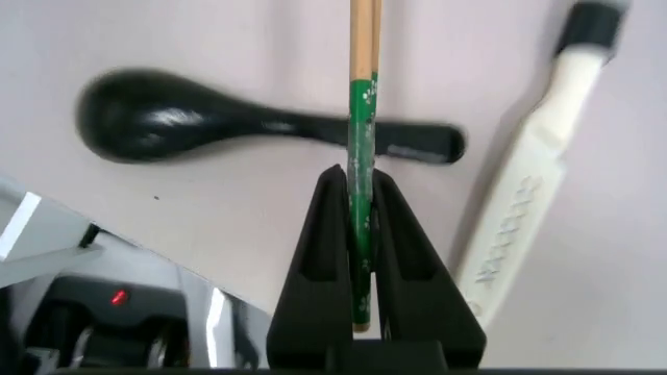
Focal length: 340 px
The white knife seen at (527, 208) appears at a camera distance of 168mm.
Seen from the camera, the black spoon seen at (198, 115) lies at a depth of 131mm.
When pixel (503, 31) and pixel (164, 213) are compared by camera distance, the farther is pixel (503, 31).
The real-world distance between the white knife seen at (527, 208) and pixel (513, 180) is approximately 17mm.
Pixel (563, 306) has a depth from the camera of 175mm.
